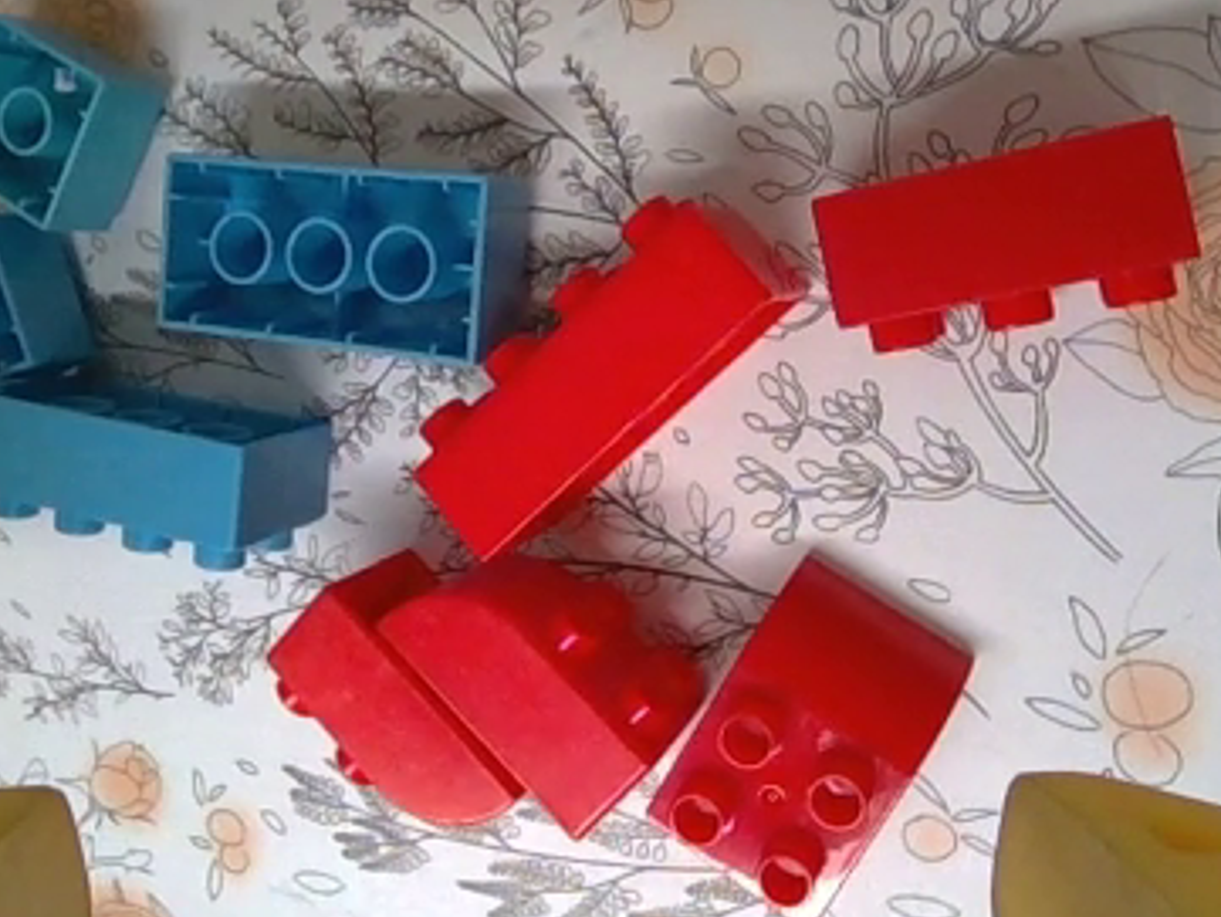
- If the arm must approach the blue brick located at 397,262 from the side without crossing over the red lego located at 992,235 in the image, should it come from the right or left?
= left
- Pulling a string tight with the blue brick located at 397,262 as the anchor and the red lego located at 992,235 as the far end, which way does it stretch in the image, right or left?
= right
